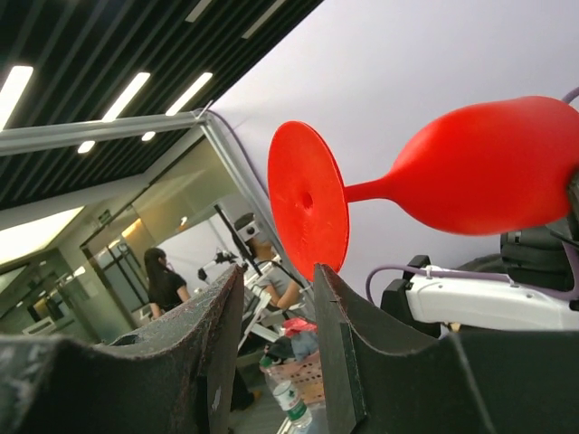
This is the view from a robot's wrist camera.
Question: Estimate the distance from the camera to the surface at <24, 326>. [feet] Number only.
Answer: 15.7

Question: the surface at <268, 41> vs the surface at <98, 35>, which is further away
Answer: surface at <268, 41>

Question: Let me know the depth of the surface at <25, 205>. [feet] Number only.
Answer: 12.6

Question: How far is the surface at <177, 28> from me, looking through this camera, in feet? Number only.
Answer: 8.5

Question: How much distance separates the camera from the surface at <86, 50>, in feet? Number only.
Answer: 7.7

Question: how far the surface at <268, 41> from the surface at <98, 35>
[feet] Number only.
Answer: 5.4

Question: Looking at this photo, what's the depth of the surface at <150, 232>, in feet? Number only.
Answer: 15.6

